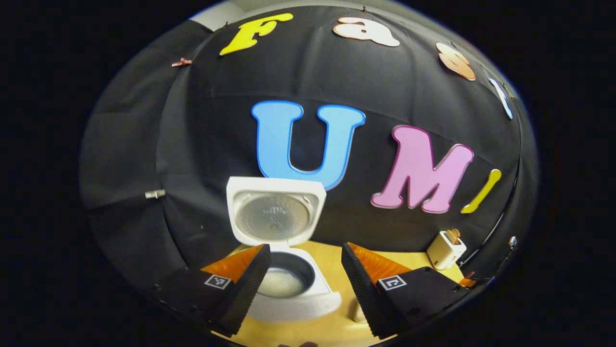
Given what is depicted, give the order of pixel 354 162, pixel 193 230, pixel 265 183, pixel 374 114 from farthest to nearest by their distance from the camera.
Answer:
pixel 193 230, pixel 354 162, pixel 374 114, pixel 265 183

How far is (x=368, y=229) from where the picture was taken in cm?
53.3

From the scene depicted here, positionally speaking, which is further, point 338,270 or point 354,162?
point 338,270

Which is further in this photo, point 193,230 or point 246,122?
point 193,230

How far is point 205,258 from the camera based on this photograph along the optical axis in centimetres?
60.6

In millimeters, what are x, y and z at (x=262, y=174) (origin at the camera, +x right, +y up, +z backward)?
(-154, 13, -502)

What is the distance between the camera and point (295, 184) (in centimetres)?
34.6

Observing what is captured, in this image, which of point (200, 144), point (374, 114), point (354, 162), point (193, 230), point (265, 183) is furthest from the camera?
point (193, 230)

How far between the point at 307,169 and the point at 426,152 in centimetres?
37.3

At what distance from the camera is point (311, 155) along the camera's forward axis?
0.442 meters

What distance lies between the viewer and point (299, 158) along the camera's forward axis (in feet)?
1.483

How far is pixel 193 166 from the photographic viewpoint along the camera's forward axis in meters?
0.541

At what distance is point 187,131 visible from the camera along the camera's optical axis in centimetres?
47.9

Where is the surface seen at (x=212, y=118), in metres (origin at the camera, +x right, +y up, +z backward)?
(-0.353, 0.248, -0.452)

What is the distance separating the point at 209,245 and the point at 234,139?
0.646 m

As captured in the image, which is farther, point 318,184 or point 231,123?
point 231,123

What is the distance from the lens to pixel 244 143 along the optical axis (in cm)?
46.7

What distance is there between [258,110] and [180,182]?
499 millimetres

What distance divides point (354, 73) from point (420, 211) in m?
0.561

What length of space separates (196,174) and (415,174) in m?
0.840

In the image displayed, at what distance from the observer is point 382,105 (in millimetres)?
342

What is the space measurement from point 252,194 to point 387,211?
0.435 metres

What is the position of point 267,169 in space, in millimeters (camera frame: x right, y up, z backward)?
(-131, 30, -485)
